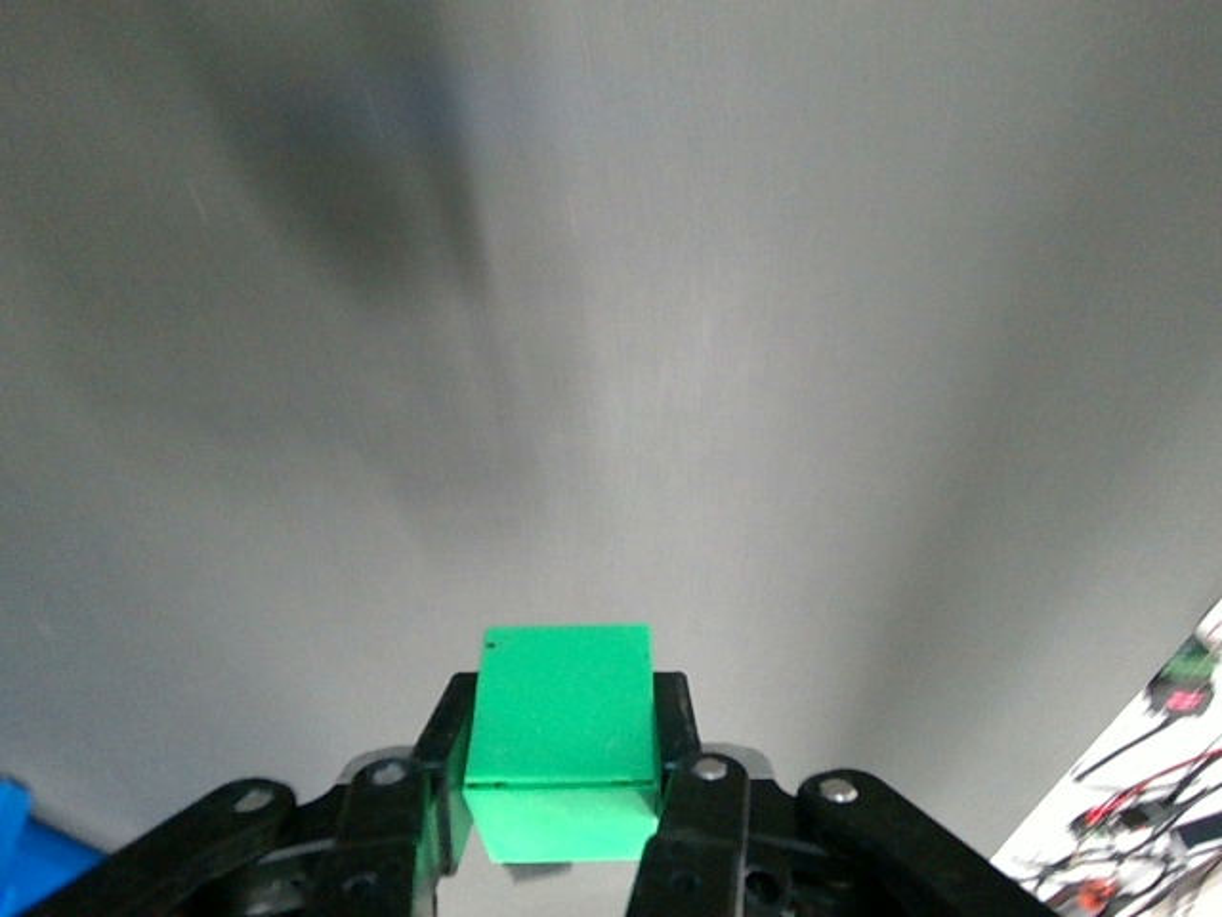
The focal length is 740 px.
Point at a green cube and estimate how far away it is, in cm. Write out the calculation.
Pixel: (562, 763)
Endpoints: (557, 626), (563, 859)
Size in the image = sqrt((563 - 557)^2 + (859 - 626)^2) = 233 px
Physical size ≈ 4.4 cm
Distance = focal length * physical size / size in the image = 740 * 4.4 / 233 = 14.0 cm
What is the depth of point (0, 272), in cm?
17.6
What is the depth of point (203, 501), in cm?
23.6
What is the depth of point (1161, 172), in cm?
21.0
